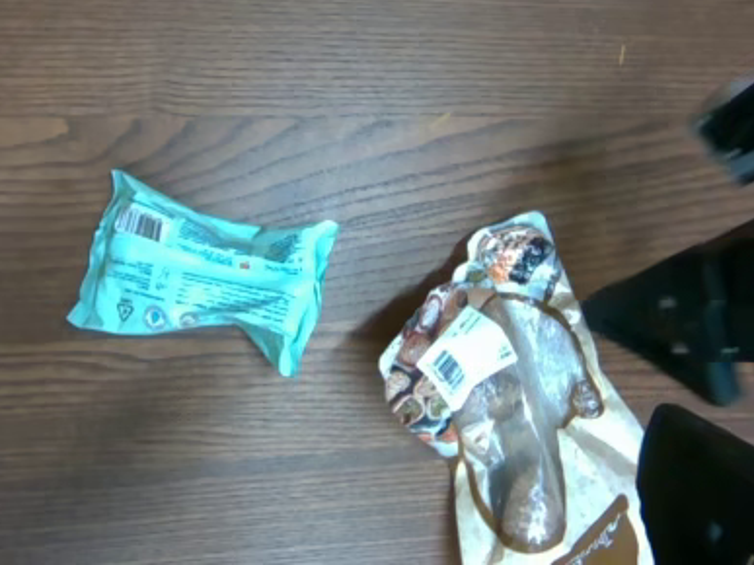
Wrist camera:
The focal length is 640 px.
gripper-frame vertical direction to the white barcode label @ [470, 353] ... Down.
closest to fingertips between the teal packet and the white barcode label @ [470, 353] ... The teal packet.
